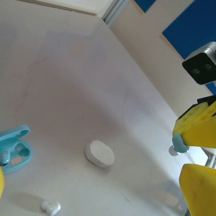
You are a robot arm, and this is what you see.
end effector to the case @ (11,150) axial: 13.5 cm
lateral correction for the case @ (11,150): Left
